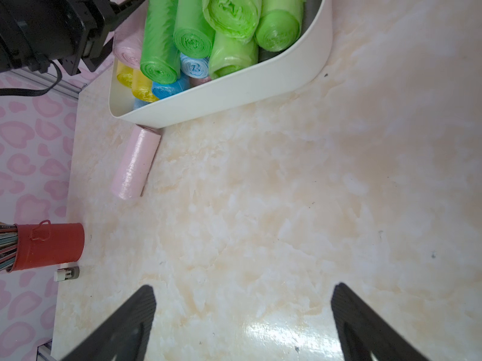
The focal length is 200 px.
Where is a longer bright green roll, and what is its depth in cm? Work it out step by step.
Pixel: (233, 16)
Endpoints: (207, 21), (258, 21)
Span in pixels = 258 - 207 = 51 px
True span ≈ 4.8 cm
Depth = focal length · true span / span in pixels = 200 · 4.8 / 51 = 18.8 cm
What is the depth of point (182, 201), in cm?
34.0
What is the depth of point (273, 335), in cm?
23.3
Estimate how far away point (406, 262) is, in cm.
18.0
